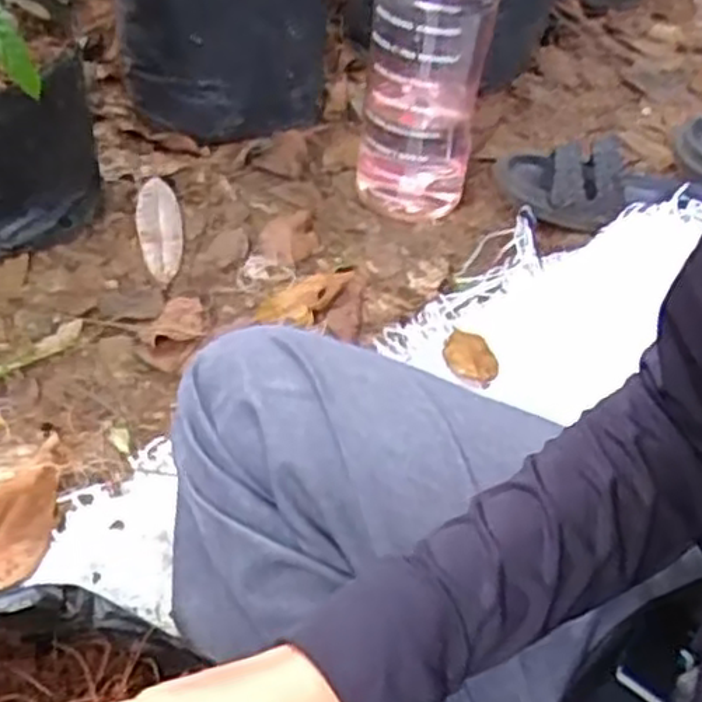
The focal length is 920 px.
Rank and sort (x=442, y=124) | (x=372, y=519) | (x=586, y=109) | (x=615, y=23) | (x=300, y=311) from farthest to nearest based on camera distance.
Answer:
1. (x=615, y=23)
2. (x=586, y=109)
3. (x=442, y=124)
4. (x=300, y=311)
5. (x=372, y=519)

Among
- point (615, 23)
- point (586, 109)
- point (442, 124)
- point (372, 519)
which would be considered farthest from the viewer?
point (615, 23)

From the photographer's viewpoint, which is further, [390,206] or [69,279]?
[390,206]

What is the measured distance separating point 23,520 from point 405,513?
285mm

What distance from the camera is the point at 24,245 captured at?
2.780ft

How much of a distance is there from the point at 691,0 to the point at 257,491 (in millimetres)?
1319

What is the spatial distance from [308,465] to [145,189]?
20.26 inches

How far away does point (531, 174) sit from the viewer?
3.063 ft

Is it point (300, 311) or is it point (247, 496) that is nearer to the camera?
point (247, 496)

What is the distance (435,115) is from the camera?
0.910 metres

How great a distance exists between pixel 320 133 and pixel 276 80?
0.089 m

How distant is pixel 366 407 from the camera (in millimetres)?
533

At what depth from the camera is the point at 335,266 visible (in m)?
0.885

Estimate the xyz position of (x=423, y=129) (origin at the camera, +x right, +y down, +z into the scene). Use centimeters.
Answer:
(7.2, -22.0, 90.9)

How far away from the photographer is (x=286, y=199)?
96.2 centimetres

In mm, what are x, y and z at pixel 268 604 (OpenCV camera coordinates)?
(-46, 141, 514)

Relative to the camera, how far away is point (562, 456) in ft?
1.392

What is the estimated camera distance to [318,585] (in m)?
0.506

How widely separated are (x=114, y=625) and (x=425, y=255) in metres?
0.522

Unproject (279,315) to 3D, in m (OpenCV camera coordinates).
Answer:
(-0.065, -0.032, 0.827)

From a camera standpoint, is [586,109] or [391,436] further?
[586,109]

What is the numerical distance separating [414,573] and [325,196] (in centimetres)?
65.5

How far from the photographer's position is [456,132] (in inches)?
36.74
